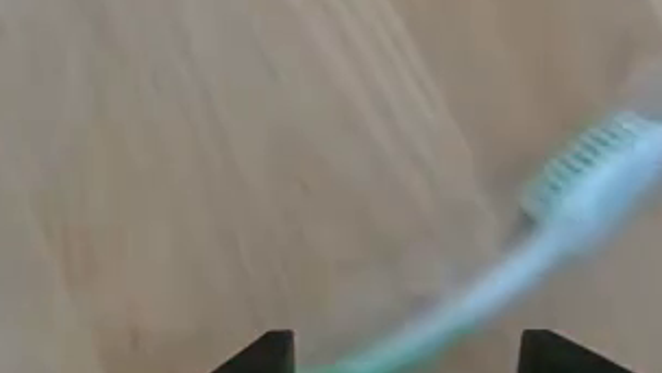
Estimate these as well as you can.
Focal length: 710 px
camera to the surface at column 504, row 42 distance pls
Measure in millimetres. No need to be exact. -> 154
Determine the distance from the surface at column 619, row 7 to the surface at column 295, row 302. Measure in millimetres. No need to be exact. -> 94
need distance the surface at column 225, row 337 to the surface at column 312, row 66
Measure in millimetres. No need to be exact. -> 62
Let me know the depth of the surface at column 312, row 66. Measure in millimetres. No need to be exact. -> 158
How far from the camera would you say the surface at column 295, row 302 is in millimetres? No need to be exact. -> 151
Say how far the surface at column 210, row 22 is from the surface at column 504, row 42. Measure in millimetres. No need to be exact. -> 66
